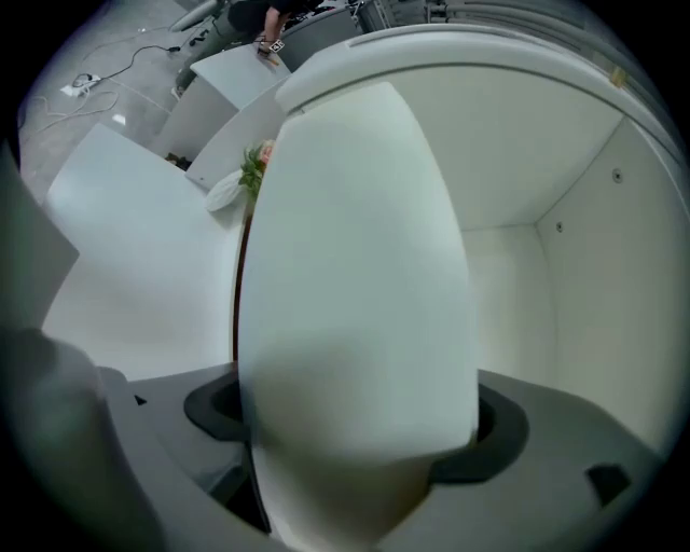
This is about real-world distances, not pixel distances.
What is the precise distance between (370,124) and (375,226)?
0.070m

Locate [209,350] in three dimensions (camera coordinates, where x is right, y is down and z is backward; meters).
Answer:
(-0.442, 0.246, -0.412)

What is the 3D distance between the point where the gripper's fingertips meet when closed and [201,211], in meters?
0.638

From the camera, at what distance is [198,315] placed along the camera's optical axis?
1.330 feet

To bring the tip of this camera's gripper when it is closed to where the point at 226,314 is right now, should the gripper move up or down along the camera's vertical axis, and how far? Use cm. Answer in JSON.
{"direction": "down", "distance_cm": 7.8}

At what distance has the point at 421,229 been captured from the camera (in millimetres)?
62

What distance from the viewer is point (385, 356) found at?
0.053 meters

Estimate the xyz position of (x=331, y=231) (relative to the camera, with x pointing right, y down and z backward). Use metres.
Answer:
(-0.005, -0.017, -0.061)

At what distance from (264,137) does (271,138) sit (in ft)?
0.059

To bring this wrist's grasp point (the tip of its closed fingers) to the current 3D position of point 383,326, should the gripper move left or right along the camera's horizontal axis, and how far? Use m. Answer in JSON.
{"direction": "right", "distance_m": 0.021}

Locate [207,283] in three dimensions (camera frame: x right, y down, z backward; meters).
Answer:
(-0.459, 0.024, -0.448)

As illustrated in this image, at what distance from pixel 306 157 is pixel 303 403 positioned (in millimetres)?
104

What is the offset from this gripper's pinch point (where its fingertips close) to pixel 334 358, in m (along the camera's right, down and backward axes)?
(0.003, -0.024, 0.053)

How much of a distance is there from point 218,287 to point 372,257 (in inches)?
24.44

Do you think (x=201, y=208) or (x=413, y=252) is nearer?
(x=413, y=252)

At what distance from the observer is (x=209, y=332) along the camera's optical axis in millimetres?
426

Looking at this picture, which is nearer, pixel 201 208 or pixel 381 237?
pixel 381 237

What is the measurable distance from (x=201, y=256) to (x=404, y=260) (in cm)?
62.6

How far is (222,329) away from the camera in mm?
457

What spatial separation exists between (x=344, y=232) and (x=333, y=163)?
3.6 centimetres

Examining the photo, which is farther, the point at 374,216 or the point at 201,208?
the point at 201,208

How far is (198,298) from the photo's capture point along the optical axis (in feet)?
1.358

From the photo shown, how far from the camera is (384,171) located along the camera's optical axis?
0.066 meters

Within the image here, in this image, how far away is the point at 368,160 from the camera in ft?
0.220

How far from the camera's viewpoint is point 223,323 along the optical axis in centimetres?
46.3
